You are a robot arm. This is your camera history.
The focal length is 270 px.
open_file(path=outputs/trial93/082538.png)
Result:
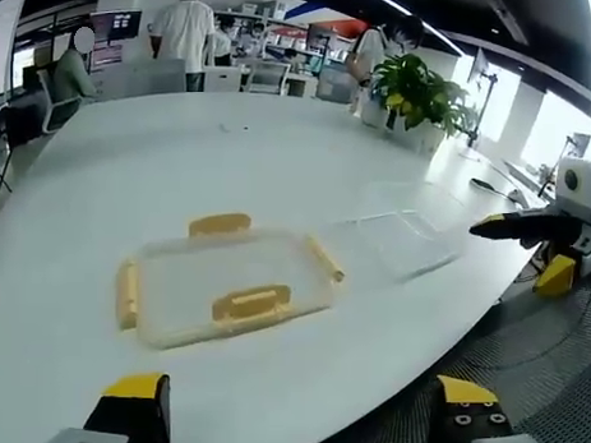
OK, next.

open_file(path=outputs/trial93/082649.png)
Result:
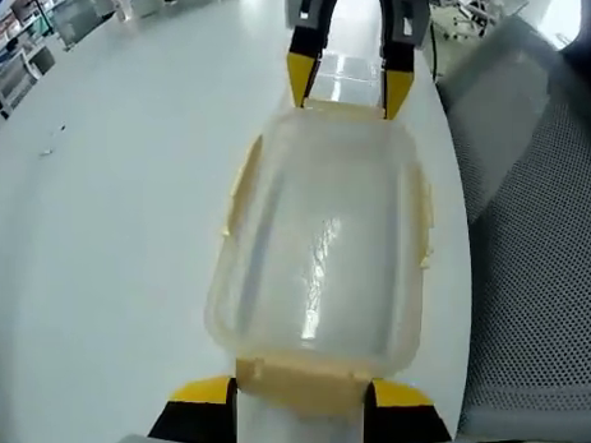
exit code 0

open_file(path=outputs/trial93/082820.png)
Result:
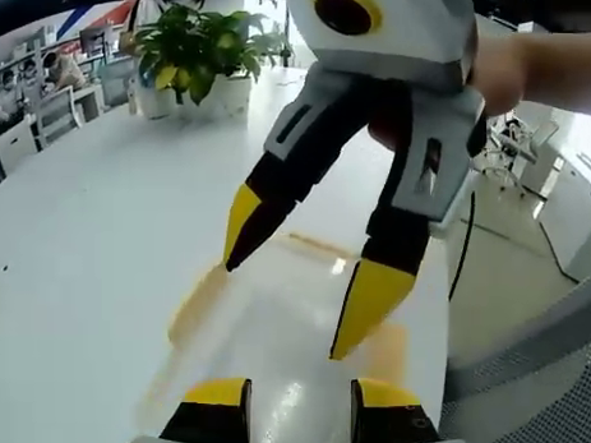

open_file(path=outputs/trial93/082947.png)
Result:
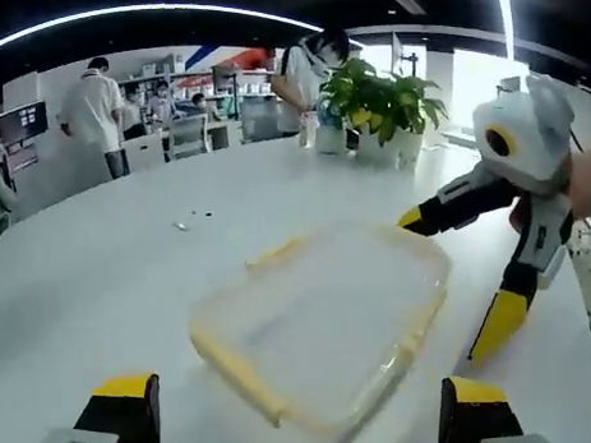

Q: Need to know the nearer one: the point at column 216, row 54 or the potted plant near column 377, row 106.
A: the potted plant near column 377, row 106
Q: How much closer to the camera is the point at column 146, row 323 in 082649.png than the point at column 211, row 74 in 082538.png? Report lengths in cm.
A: 250.1 centimeters
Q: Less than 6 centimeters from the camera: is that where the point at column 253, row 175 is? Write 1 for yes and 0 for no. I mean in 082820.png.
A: 0
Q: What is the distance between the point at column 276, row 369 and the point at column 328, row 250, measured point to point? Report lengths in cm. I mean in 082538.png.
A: about 15.3 centimeters
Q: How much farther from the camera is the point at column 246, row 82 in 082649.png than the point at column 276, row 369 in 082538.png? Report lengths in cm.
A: 14.6 centimeters
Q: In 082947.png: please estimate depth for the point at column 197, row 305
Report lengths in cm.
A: about 24.3 centimeters
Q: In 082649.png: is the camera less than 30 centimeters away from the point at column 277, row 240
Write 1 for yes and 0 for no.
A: 1
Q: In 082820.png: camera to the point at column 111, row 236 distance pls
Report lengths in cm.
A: about 30.5 centimeters
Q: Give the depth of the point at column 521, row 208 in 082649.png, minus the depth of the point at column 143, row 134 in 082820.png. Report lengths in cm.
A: -40.2 centimeters
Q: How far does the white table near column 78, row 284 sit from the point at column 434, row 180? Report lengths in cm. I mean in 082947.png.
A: about 80.2 centimeters
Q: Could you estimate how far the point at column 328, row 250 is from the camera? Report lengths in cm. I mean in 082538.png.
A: about 29.7 centimeters
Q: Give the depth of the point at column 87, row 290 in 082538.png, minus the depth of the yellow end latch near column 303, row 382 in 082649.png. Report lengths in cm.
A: 7.8 centimeters
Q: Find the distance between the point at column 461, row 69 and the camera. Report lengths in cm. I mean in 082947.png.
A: about 418.0 centimeters
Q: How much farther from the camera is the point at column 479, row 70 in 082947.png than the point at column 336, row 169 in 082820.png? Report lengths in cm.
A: 341.5 centimeters
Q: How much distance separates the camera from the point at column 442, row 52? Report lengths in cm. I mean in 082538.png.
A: about 485.9 centimeters
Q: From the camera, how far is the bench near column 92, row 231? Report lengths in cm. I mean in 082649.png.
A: about 22.6 centimeters
